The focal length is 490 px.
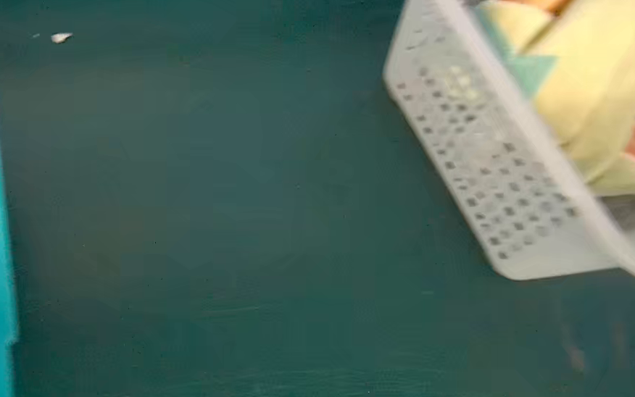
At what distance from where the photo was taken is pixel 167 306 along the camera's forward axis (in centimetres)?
28.3

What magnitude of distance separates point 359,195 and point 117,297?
0.192 meters

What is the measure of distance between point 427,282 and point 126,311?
214 mm

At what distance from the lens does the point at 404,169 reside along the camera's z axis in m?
0.414

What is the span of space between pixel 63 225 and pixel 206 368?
0.399 feet

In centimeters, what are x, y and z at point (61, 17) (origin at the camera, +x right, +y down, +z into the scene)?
(-18.9, -12.7, 34.2)

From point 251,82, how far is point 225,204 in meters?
0.104

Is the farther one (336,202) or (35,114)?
(336,202)

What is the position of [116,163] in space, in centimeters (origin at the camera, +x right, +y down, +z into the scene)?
(-13.4, -2.2, 30.9)

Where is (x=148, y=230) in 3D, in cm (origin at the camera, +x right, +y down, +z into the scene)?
(-10.8, 1.9, 29.8)

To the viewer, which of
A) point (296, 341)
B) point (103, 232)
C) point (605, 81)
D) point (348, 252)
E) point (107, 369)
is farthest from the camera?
point (605, 81)

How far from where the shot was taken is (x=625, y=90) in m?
0.451

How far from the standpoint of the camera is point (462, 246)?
405mm

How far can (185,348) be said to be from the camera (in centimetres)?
27.7

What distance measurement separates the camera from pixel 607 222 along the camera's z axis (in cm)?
31.0

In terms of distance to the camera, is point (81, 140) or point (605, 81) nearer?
point (81, 140)

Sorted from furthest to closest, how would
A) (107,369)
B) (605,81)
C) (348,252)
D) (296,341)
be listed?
(605,81)
(348,252)
(296,341)
(107,369)

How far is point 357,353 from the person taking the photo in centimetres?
32.7

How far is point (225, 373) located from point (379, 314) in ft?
0.383

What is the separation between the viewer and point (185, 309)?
0.941 feet

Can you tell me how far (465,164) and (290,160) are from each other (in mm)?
122

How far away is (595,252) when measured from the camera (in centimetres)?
33.3

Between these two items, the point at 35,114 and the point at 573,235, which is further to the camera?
the point at 573,235
